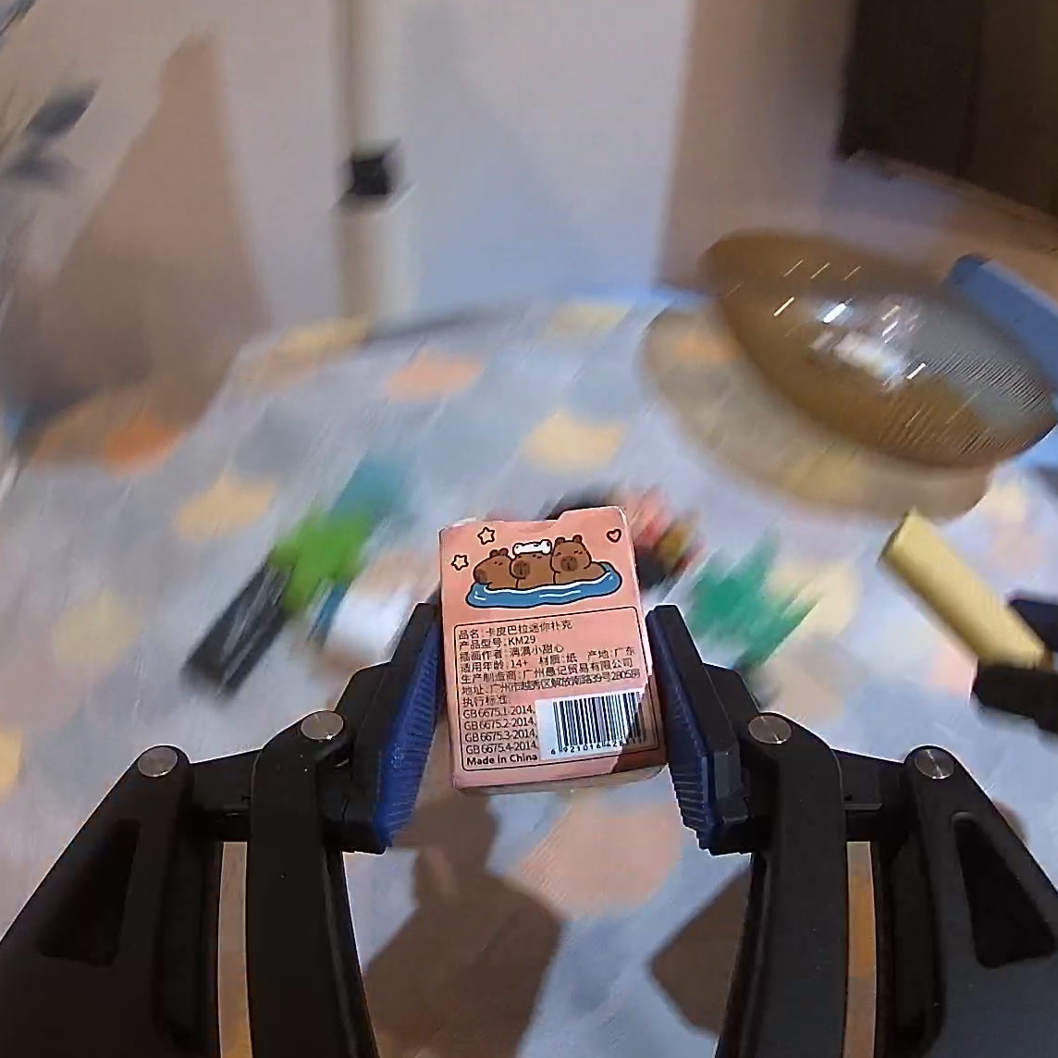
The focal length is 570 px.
What's the straight distance from the patterned tablecloth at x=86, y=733 over to the gold box at x=960, y=590? ~309 millimetres.
20 millimetres wide hole, the small pink card box at x=549, y=651 pass or not No.
So how far away from us is the gold box at x=960, y=590 in this picture? ~121 millimetres.
